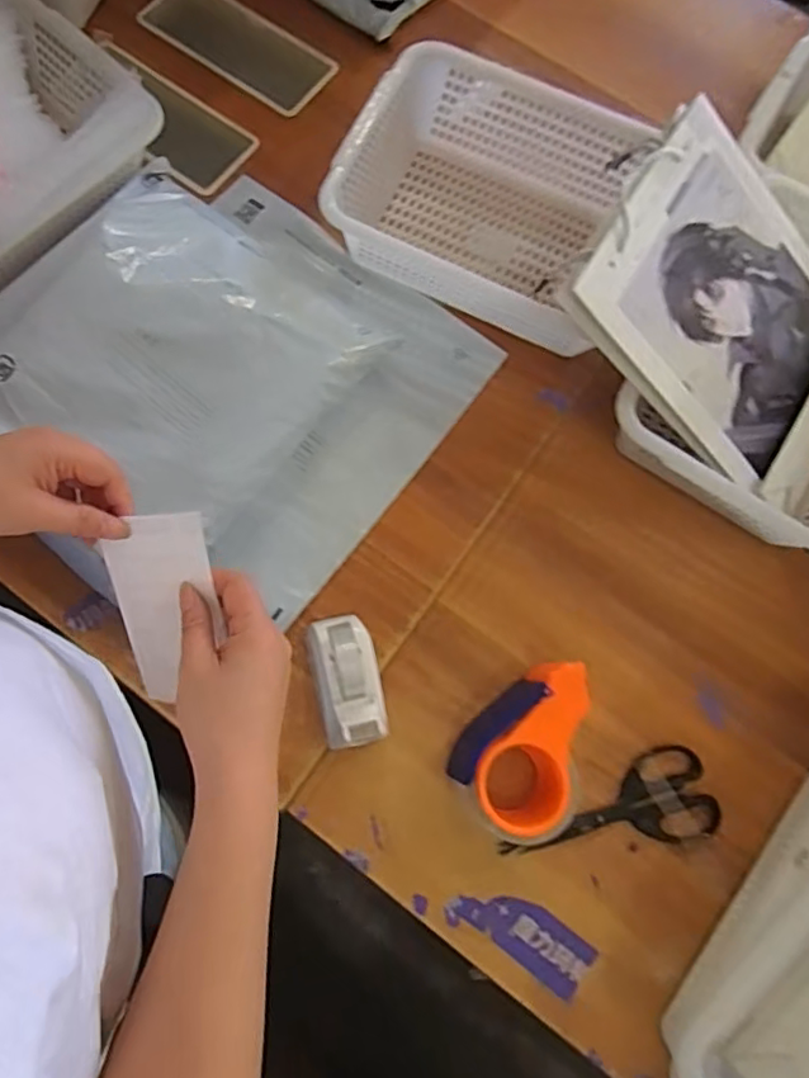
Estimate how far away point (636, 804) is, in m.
0.633
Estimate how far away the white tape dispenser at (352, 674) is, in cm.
63.9
